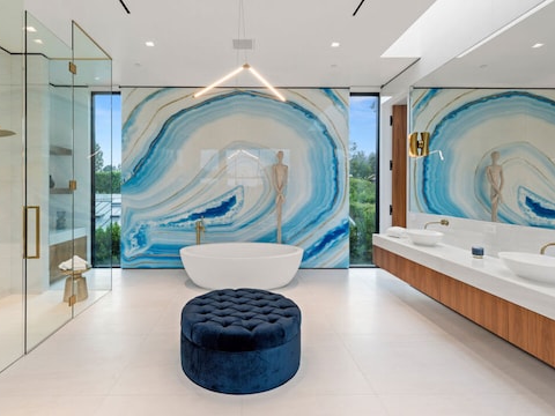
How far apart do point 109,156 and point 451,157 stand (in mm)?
4061

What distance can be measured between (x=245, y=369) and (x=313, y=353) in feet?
2.43

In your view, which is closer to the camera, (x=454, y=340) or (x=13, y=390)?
(x=13, y=390)

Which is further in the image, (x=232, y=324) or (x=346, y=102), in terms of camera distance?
(x=346, y=102)

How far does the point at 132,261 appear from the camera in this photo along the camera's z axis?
5.04 m

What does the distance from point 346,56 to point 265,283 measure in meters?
2.86

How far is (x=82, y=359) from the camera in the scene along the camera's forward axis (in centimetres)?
232

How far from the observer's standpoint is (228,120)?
5111mm

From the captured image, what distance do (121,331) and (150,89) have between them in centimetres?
365

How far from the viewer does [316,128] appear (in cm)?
527

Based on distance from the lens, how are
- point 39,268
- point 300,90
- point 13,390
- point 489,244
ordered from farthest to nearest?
point 300,90
point 489,244
point 39,268
point 13,390

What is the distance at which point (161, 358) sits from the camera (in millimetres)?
2373

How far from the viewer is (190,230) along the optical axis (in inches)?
201

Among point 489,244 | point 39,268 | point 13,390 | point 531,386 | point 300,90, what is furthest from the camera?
point 300,90

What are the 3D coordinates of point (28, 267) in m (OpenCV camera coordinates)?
(-2.05, 0.49, 2.57)

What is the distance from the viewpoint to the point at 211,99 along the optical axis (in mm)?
5074

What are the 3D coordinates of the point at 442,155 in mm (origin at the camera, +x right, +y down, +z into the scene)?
(1780, -576, 3919)

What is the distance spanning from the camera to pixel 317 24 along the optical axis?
330cm

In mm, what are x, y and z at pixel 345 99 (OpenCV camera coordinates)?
(1006, -1649, 5294)

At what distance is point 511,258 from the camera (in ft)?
8.07

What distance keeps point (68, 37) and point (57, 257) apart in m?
2.12

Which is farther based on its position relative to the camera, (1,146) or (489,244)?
(489,244)

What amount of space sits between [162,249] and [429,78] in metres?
4.21
